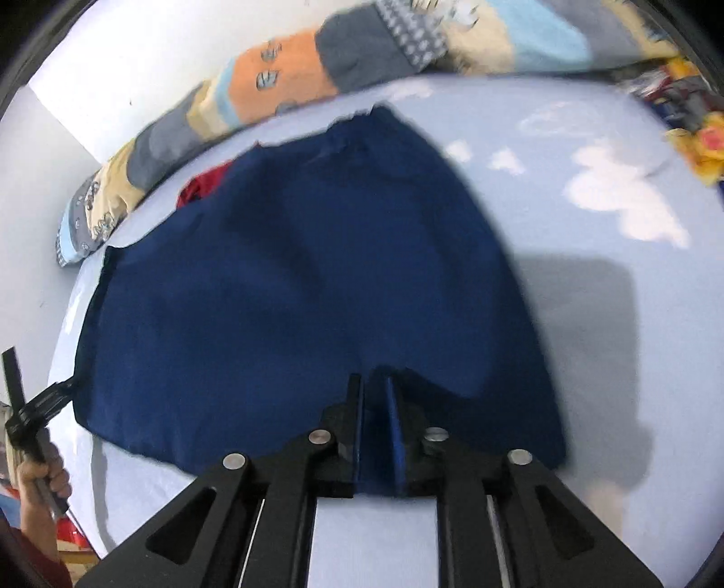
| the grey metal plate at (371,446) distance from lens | grey metal plate not visible |
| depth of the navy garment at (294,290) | 16 centimeters |
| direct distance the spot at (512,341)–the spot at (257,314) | 14 centimeters |
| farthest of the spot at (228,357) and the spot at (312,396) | the spot at (228,357) |
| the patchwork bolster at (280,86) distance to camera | 31 centimeters |
